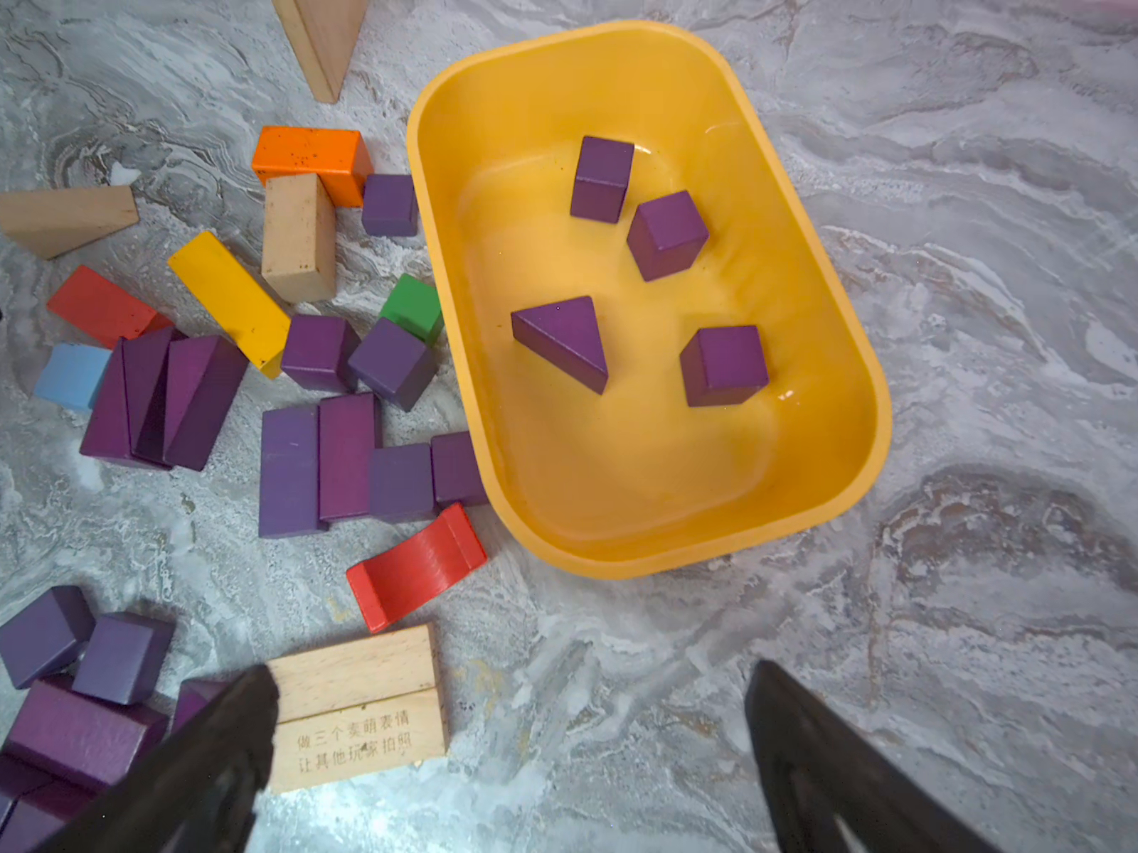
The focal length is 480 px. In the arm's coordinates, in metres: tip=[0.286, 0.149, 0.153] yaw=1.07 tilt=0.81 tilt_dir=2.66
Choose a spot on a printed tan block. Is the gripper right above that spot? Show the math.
Printed tan block: at (359, 716)
Where the gripper would land: (511, 639)
Offset right in the picture: about -0.066 m
Offset up in the picture: about -0.029 m
Picture right, in the arm's axes = (cos(yaw), sin(yaw)) = (cos(1.07), sin(1.07)) = (0.480, 0.877)
Picture up, in the arm's axes = (-sin(yaw), cos(yaw)) = (-0.877, 0.480)
Move = offset right * picture right + offset up * picture up = -0.066 * (0.480, 0.877) + (-0.029) * (-0.877, 0.480) = (-0.006, -0.072) m
Goal = tip + move = (0.286, 0.149) + (-0.006, -0.072) = (0.280, 0.077) m
Length of the move = sqrt((-0.006)^2 + (-0.072)^2) = 0.072 m
Lined up (within 0.02 m)? 0.072 >= 0.02, so no
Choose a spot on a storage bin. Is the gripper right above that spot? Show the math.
Storage bin: at (434, 221)
Where the gripper would land: (511, 639)
Offset right in the picture: about -0.034 m
Offset up in the picture: about 0.167 m
Picture right, in the arm's axes = (cos(yaw), sin(yaw)) = (cos(1.07), sin(1.07)) = (0.480, 0.877)
Picture up, in the arm's axes = (-sin(yaw), cos(yaw)) = (-0.877, 0.480)
Move = offset right * picture right + offset up * picture up = -0.034 * (0.480, 0.877) + 0.167 * (-0.877, 0.480) = (-0.163, 0.050) m
Goal = tip + move = (0.286, 0.149) + (-0.163, 0.050) = (0.123, 0.199) m
Length of the move = sqrt((-0.163)^2 + 0.050^2) = 0.170 m
Lined up (within 0.02 m)? 0.170 >= 0.02, so no
